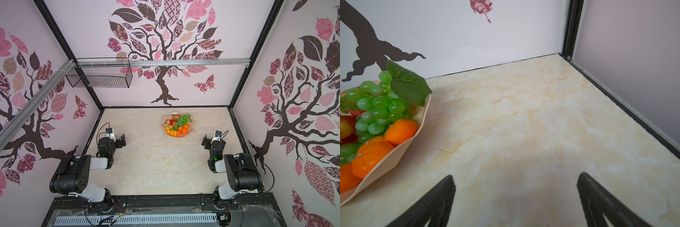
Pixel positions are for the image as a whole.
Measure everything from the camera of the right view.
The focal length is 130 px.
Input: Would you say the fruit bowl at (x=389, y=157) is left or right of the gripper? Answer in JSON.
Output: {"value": "left"}
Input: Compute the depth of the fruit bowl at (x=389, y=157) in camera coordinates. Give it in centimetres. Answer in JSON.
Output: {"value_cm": 15.4}
